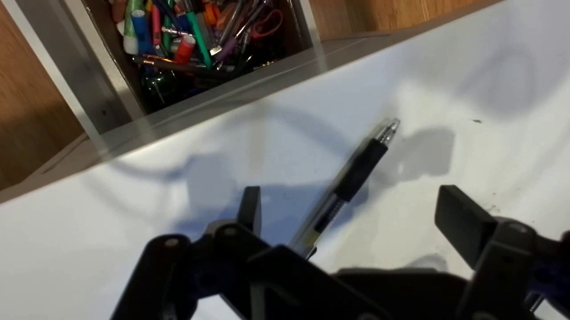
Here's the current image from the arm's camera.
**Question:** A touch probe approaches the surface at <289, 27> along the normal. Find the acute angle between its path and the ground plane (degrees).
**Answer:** 13°

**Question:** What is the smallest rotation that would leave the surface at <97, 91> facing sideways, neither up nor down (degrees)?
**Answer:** 5°

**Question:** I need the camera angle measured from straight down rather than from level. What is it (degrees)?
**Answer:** 23°

